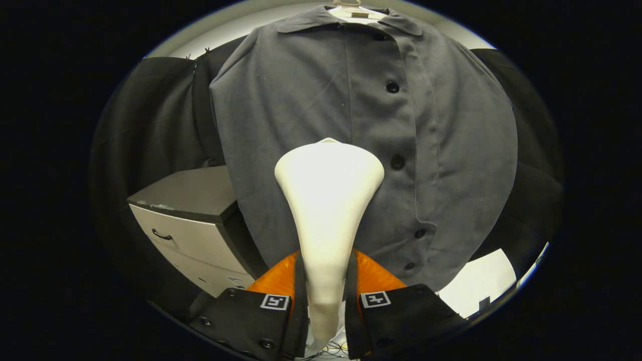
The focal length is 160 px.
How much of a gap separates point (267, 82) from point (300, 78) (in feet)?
0.14

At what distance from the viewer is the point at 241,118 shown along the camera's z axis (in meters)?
0.17

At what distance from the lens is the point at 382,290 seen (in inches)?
2.58

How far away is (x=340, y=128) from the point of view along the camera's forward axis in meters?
0.17

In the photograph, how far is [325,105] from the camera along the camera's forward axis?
16.3 cm

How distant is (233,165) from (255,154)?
0.03 metres

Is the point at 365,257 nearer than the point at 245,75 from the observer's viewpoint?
Yes

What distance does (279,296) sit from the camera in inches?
2.36

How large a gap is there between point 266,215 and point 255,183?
53mm

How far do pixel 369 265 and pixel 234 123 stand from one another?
0.740ft

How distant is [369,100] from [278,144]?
0.12 meters

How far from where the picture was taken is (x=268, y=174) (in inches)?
7.52

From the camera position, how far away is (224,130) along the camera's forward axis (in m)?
0.17

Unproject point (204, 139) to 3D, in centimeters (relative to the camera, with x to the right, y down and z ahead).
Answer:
(-81.6, -33.5, 82.3)

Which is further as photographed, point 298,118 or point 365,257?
point 298,118

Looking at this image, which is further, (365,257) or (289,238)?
(289,238)

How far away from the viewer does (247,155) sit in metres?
0.18

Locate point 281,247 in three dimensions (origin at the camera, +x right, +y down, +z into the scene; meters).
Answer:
(-0.068, 0.115, 0.221)

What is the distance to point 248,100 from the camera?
16.5cm

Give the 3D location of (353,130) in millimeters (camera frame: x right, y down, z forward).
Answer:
(30, -65, 167)

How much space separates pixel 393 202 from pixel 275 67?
0.25 m
